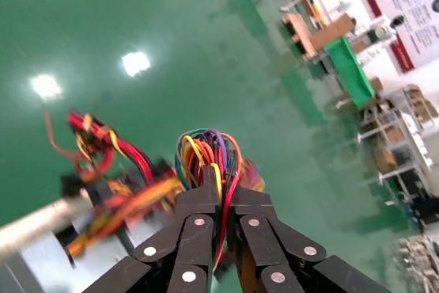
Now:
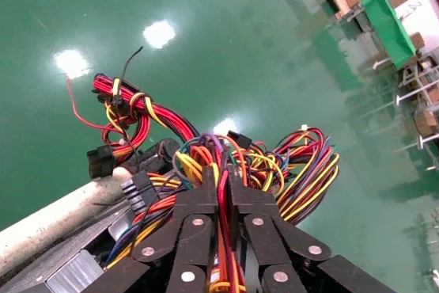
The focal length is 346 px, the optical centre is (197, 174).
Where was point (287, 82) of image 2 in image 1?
[256, 116]
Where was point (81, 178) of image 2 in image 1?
[49, 200]
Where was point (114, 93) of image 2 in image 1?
[85, 127]
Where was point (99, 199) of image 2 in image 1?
[67, 215]
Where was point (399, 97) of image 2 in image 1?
[360, 135]
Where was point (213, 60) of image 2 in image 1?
[186, 92]
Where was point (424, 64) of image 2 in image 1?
[382, 106]
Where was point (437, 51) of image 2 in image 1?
[393, 95]
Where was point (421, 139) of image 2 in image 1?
[381, 175]
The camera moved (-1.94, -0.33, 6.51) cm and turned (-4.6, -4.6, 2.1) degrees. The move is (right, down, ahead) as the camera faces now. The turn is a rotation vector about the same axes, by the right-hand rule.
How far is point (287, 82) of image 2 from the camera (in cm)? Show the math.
Match in image 1: (256, 116)
Lens distortion: small
Without the rotation = (256, 116) rotated by (4.6, 4.6, -2.1) degrees = (284, 83)
Shift in x = 284 - 287 = -3 px, too small to triangulate
Estimated depth ≈ 309.4 cm
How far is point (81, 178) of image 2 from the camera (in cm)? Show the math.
Match in image 1: (49, 200)
Lens distortion: small
Without the rotation = (49, 200) rotated by (4.6, 4.6, -2.1) degrees = (82, 177)
Shift in x = 82 - 81 = 1 px, too small to triangulate
Estimated depth ≈ 132.8 cm
